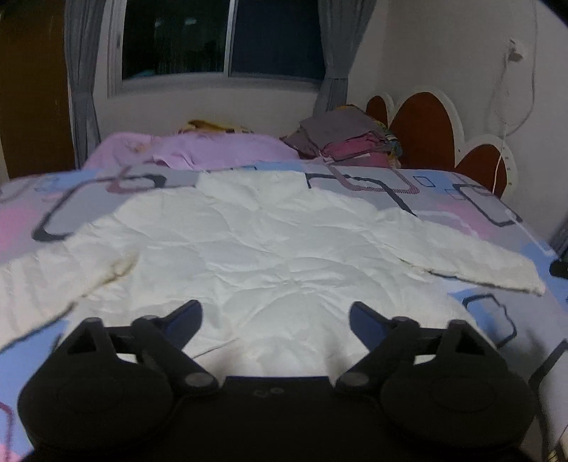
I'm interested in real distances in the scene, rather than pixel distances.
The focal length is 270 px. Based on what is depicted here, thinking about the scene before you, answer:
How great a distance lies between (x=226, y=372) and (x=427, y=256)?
1.276 ft

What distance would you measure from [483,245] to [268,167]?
0.576 meters

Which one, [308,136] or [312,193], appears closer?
[312,193]

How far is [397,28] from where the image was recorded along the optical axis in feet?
4.503

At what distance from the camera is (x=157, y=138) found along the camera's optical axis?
3.572 feet

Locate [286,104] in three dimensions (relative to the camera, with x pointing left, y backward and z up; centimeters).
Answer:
(-5.4, -184.4, 104.5)

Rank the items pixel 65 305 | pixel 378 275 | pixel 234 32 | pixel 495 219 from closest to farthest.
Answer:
pixel 65 305 → pixel 378 275 → pixel 495 219 → pixel 234 32

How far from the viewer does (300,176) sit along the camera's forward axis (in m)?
0.540

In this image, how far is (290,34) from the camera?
1.542 m

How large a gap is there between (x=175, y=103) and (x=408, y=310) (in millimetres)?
1940

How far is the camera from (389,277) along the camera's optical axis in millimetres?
366

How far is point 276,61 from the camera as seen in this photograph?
1658 millimetres

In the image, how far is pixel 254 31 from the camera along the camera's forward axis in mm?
1485

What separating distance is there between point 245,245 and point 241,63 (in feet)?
5.928

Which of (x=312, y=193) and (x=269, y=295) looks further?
(x=312, y=193)

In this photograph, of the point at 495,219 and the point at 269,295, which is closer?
the point at 269,295

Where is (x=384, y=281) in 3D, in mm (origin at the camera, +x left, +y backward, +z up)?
(-152, -360, -58)

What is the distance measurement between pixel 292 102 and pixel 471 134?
132.0cm

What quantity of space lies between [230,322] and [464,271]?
409mm

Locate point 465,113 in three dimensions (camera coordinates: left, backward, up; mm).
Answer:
(-1022, -1059, 699)

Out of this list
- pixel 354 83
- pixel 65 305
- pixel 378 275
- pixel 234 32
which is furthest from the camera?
pixel 354 83

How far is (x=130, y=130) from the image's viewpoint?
5.329ft

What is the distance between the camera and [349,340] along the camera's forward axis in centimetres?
28.0
